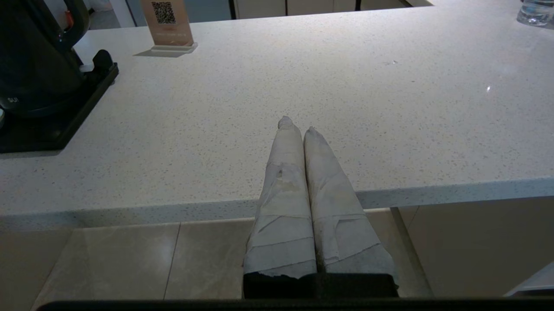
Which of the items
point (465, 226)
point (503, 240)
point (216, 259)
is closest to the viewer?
point (503, 240)

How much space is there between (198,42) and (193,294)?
904 millimetres

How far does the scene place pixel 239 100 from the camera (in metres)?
0.454

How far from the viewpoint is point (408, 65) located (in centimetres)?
49.6

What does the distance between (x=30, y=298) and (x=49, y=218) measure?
3.633ft

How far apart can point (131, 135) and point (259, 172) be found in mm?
211

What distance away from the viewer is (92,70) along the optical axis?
0.508 m

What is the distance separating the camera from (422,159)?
33.9cm

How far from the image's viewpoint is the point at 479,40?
1.794ft

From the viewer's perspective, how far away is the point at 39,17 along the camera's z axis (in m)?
0.399

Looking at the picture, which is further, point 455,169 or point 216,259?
point 216,259

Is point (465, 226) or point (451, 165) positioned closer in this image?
point (451, 165)

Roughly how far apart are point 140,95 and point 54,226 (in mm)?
248

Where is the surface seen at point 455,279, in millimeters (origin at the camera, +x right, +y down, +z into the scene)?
(550, 379, 856)

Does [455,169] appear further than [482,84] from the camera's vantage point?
No

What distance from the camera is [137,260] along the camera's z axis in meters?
1.161

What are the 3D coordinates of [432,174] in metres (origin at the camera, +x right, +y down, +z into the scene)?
(0.179, 0.019, 0.323)

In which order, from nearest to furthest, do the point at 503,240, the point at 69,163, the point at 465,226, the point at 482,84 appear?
1. the point at 69,163
2. the point at 482,84
3. the point at 503,240
4. the point at 465,226

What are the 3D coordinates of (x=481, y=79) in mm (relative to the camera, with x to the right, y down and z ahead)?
(331, -128, 450)

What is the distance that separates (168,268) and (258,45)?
37.98 inches

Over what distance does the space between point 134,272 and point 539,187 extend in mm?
1275

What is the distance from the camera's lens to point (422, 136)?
36.6cm

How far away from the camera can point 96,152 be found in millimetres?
391
